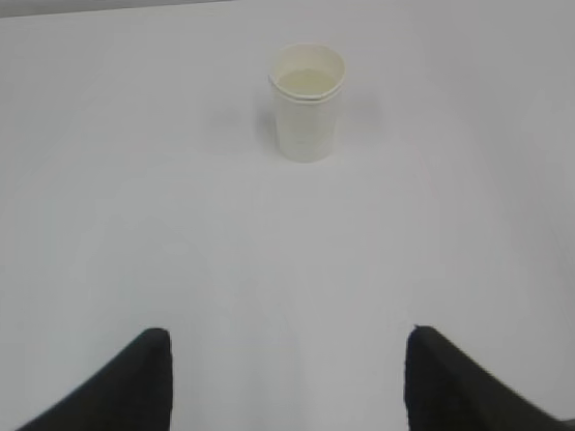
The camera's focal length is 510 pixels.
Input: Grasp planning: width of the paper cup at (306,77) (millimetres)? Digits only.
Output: 58
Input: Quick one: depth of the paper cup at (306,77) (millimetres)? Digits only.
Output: 474
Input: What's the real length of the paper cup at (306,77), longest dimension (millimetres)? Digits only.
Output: 104
